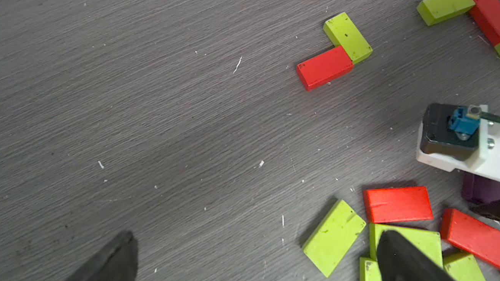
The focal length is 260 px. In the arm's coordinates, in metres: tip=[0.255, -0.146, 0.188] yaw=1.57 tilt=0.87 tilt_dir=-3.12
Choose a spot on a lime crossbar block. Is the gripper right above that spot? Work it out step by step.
Lime crossbar block: pixel (426, 239)
Going straight down, the gripper lands at: (258, 229)
Error right in the image ≈ 0.154 m
Error up in the image ≈ -0.008 m
Image right, in the arm's axes = (cos(yaw), sin(yaw)) = (cos(1.57), sin(1.57)) = (0.001, 1.000)
Image up, in the arm's axes = (-sin(yaw), cos(yaw)) = (-1.000, 0.001)
Move = error right × image right + error up × image up = 0.154 × (0.001, 1.000) + (-0.008) × (-1.000, 0.001) = (0.008, 0.154) m
Goal = tip + move = (0.255, -0.146) + (0.008, 0.154) = (0.263, 0.008) m
Distance to move = √(0.008² + 0.154²) = 0.154 m
Lined up (within 0.02 m)? 0.154 ≥ 0.02, so no
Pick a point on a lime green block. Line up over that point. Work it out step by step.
Lime green block: pixel (326, 247)
Going straight down, the gripper lands at: (258, 229)
Error right in the image ≈ 0.063 m
Error up in the image ≈ -0.014 m
Image right, in the arm's axes = (cos(yaw), sin(yaw)) = (cos(1.57), sin(1.57)) = (0.001, 1.000)
Image up, in the arm's axes = (-sin(yaw), cos(yaw)) = (-1.000, 0.001)
Move = error right × image right + error up × image up = 0.063 × (0.001, 1.000) + (-0.014) × (-1.000, 0.001) = (0.014, 0.063) m
Goal = tip + move = (0.255, -0.146) + (0.014, 0.063) = (0.269, -0.083) m
Distance to move = √(0.014² + 0.063²) = 0.065 m
Lined up to begin with (within 0.02 m)? 0.065 ≥ 0.02, so no
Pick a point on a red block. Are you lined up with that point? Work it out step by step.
Red block: pixel (471, 236)
Going straight down, the gripper lands at: (258, 229)
Error right in the image ≈ 0.197 m
Error up in the image ≈ -0.006 m
Image right, in the arm's axes = (cos(yaw), sin(yaw)) = (cos(1.57), sin(1.57)) = (0.001, 1.000)
Image up, in the arm's axes = (-sin(yaw), cos(yaw)) = (-1.000, 0.001)
Move = error right × image right + error up × image up = 0.197 × (0.001, 1.000) + (-0.006) × (-1.000, 0.001) = (0.006, 0.197) m
Goal = tip + move = (0.255, -0.146) + (0.006, 0.197) = (0.261, 0.051) m
Distance to move = √(0.006² + 0.197²) = 0.197 m
Lined up (within 0.02 m)? 0.197 ≥ 0.02, so no
